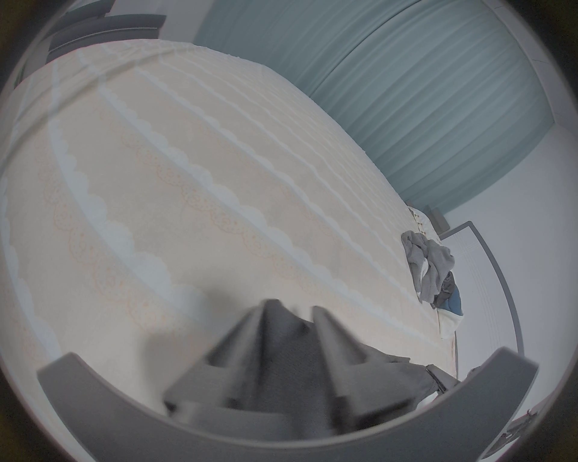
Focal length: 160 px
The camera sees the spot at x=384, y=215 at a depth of 39.5 cm.
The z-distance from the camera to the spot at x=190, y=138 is 12.3 cm.
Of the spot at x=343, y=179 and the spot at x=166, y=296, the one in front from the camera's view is the spot at x=166, y=296.
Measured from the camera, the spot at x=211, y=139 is 13.8 cm away.
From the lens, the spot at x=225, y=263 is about 9.6 cm away.
